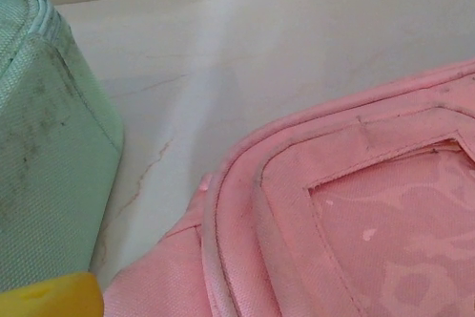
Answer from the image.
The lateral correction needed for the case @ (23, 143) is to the left.
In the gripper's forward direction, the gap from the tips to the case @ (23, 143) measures 7.5 cm.
